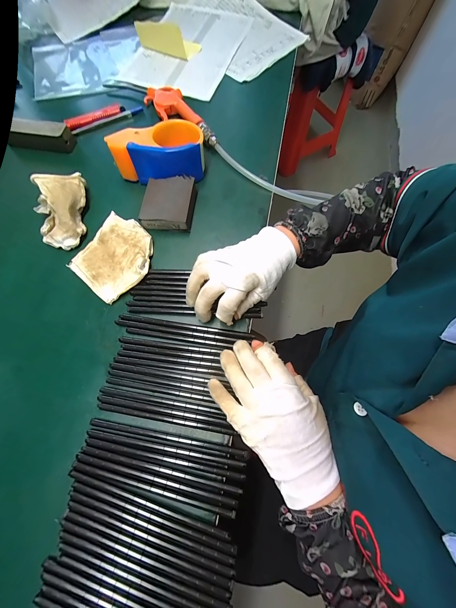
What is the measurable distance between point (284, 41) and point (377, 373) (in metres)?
0.709

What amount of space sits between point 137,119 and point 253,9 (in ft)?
1.331

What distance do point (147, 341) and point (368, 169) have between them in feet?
5.730

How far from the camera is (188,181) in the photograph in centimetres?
35.0

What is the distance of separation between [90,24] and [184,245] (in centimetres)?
66.5

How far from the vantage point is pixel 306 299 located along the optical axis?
1109mm

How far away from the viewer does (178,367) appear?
27.6 cm

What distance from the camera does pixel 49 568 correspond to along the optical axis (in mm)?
219

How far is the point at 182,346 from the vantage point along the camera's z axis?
0.286 metres

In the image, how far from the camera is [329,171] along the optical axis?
140.8cm

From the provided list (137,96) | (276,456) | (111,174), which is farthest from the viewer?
(137,96)

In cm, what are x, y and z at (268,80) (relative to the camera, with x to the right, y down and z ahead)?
(8.0, -43.6, 45.6)

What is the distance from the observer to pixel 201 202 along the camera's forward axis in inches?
14.53

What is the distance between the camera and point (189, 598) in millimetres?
209

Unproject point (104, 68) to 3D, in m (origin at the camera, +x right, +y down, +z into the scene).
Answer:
(-0.275, -0.523, 0.519)

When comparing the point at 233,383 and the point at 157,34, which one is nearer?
the point at 233,383

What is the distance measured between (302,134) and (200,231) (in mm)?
1263

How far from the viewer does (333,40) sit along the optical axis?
0.818m

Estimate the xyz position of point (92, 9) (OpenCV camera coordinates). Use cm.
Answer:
(-32.7, -71.1, 56.4)

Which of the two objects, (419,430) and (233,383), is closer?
(419,430)

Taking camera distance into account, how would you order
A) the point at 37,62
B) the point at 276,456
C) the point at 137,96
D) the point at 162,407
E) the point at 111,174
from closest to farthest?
1. the point at 276,456
2. the point at 162,407
3. the point at 111,174
4. the point at 137,96
5. the point at 37,62

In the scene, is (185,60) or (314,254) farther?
(185,60)

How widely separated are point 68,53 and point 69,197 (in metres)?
0.486
